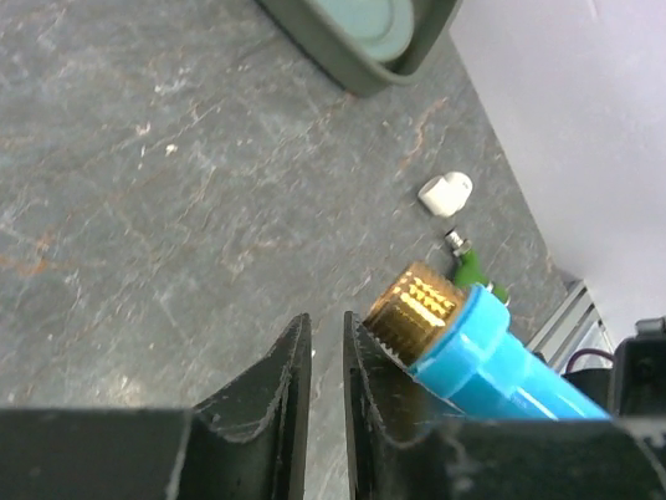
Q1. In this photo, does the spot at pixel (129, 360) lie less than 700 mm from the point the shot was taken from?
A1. Yes.

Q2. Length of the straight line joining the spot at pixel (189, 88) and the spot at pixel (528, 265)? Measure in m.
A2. 0.501 m.

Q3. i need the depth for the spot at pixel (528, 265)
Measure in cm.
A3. 67.8 cm.

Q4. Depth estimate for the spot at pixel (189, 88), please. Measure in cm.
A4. 41.1 cm.

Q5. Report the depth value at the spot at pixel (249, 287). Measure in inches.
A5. 15.5 in.

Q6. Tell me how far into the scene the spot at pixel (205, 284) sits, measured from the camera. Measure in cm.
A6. 37.2 cm.

